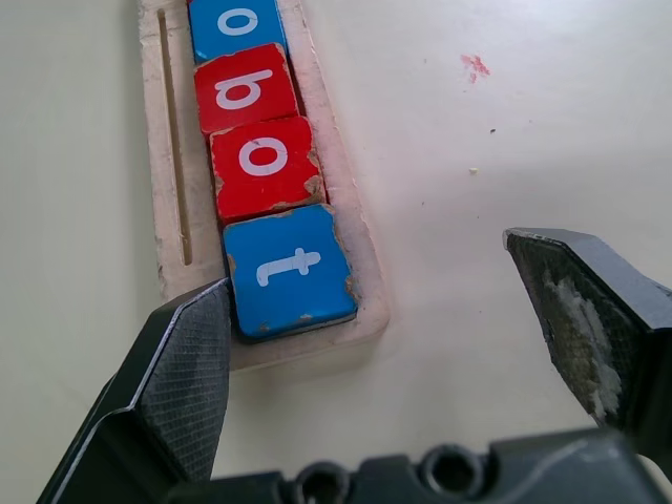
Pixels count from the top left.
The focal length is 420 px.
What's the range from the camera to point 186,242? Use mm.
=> ~123 millimeters
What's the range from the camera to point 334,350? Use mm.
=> ~121 millimeters
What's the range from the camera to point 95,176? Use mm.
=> ~146 millimeters
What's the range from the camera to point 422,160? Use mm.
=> ~142 millimeters
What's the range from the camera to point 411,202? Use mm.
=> ~137 millimeters
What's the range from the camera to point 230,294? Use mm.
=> ~110 millimeters
